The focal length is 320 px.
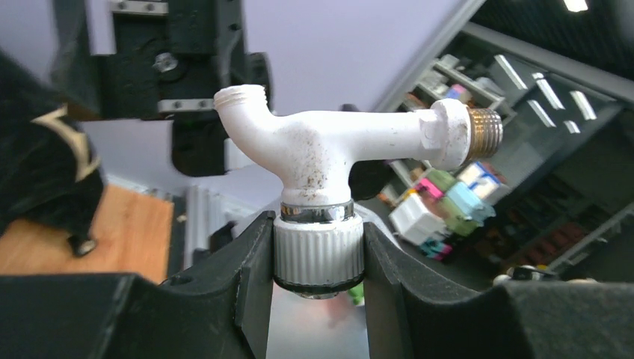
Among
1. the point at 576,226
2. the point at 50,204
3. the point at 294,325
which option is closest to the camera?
the point at 50,204

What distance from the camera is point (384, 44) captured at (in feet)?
2.378

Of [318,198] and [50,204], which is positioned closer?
[318,198]

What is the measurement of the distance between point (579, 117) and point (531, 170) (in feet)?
2.458

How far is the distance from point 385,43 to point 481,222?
364.7 centimetres

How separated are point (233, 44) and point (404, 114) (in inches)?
6.22

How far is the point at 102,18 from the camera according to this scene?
54.6cm

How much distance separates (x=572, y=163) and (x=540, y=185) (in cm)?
39.7

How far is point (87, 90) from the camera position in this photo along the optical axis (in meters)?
0.212

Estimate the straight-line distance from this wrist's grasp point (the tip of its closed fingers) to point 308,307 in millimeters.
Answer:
657

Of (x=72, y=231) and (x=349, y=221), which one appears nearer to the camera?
(x=349, y=221)

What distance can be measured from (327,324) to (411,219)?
303.3 centimetres

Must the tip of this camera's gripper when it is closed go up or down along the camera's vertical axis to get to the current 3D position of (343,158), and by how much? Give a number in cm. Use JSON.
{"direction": "up", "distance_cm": 2.8}

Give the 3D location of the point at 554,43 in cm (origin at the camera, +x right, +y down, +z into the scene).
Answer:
(264.5, -159.5, 363.6)

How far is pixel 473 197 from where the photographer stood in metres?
3.656

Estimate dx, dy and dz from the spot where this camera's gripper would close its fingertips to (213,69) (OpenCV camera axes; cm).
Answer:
(-9.4, -11.6, 13.0)

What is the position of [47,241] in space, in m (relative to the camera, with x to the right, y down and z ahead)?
(-0.422, 0.091, 0.488)

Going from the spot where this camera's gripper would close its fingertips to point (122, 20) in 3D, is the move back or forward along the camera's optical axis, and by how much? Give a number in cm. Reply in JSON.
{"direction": "forward", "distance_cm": 10.5}

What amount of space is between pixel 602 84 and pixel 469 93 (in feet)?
4.318

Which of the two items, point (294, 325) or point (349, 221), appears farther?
point (294, 325)

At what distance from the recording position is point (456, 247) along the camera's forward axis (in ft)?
12.911

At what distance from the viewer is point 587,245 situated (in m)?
3.500

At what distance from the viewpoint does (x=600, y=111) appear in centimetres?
339.3

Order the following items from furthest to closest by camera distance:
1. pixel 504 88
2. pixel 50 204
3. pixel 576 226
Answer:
pixel 504 88
pixel 576 226
pixel 50 204

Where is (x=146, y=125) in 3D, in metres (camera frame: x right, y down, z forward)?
(-0.376, -0.122, 0.682)

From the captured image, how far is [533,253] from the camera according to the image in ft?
12.647

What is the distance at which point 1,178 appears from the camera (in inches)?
15.55
